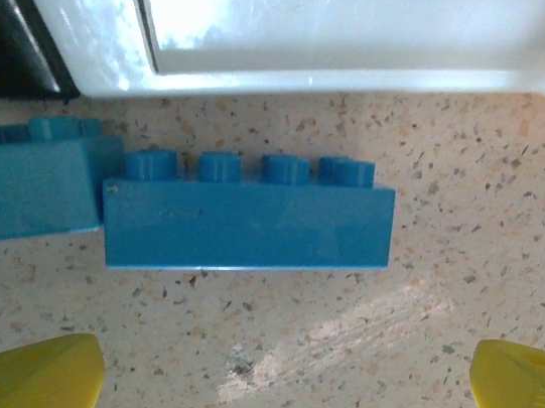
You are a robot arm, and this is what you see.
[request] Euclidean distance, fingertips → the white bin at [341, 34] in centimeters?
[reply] 7 centimeters
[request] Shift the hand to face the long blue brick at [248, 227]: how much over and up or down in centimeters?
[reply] left by 1 centimeter / up by 3 centimeters
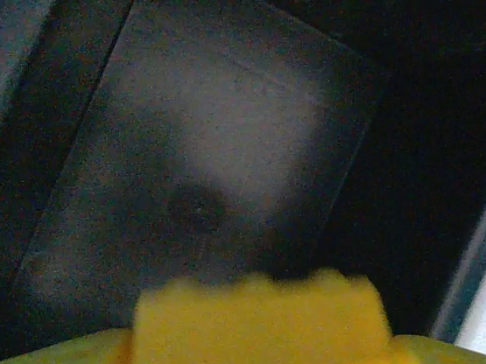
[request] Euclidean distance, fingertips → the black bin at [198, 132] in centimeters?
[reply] 9 centimeters
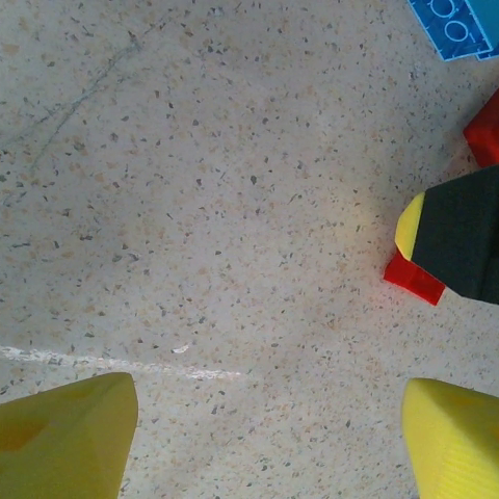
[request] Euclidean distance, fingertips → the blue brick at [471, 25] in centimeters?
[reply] 22 centimeters
